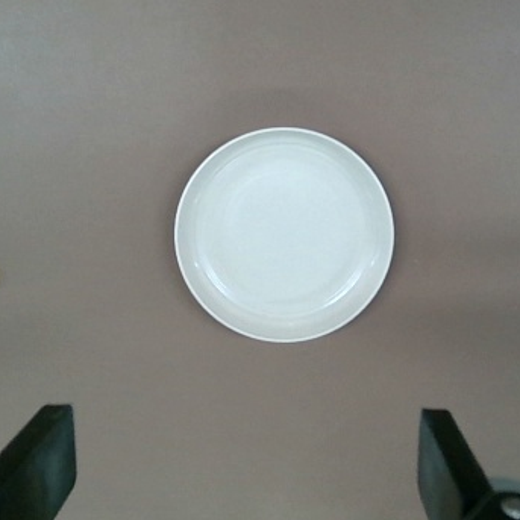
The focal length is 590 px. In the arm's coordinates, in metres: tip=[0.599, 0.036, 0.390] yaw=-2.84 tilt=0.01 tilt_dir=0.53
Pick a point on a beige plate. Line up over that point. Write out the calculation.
Beige plate: pixel (282, 237)
Where the gripper would land: (279, 223)
Offset right in the image ≈ 0.002 m
Offset up in the image ≈ -0.013 m
Image right, in the arm's axes = (cos(yaw), sin(yaw)) = (cos(-2.84), sin(-2.84)) = (-0.955, -0.297)
Image up, in the arm's axes = (-sin(yaw), cos(yaw)) = (0.297, -0.955)
Move = offset right × image right + offset up × image up = 0.002 × (-0.955, -0.297) + (-0.013) × (0.297, -0.955) = (-0.006, 0.012) m
Goal = tip + move = (0.599, 0.036) + (-0.006, 0.012) = (0.593, 0.048) m
Distance to move = √((-0.006)² + 0.012²) = 0.013 m
Lined up before moving (within 0.02 m)? 0.013 < 0.02, so yes
